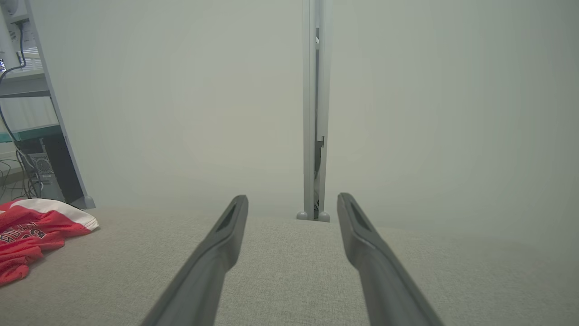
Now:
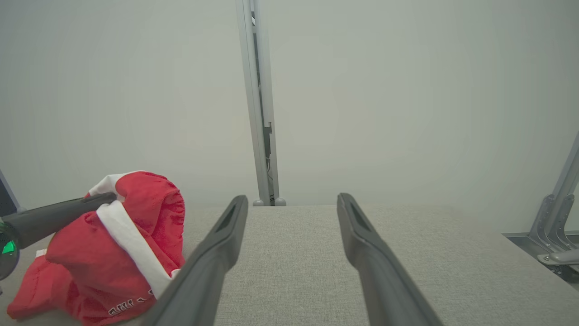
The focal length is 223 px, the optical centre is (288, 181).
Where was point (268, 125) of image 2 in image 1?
[321, 139]
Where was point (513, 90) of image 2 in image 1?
out of view
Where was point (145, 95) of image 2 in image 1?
[209, 104]
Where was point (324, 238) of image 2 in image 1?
hidden
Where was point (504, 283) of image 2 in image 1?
out of view
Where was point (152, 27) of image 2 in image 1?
[221, 41]
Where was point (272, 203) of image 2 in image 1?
[316, 217]
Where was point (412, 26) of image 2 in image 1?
[487, 45]
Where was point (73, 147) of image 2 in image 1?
[140, 146]
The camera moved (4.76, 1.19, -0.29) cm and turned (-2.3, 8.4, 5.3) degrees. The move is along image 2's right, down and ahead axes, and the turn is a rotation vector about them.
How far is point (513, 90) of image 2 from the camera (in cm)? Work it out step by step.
Match in image 1: out of view, so can't triangulate
Depth ≈ 59.2 cm
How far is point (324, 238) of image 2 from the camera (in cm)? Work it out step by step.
Match in image 1: hidden, so can't triangulate
Depth ≈ 34.9 cm
